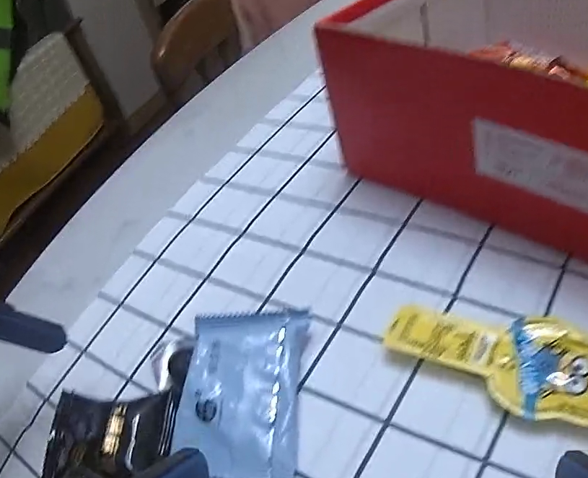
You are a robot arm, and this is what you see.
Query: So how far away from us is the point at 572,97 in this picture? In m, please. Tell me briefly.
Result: The depth is 0.19 meters.
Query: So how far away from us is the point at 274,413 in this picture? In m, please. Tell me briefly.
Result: The depth is 0.23 meters.
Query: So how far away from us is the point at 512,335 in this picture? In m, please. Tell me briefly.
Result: The depth is 0.22 meters.
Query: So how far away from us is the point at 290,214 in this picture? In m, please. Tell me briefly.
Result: The depth is 0.34 meters.
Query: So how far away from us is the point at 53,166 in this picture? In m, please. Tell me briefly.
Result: The depth is 1.80 meters.
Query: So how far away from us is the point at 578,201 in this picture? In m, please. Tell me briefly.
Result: The depth is 0.23 meters.
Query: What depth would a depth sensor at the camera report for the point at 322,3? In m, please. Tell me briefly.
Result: 0.63 meters, roughly.
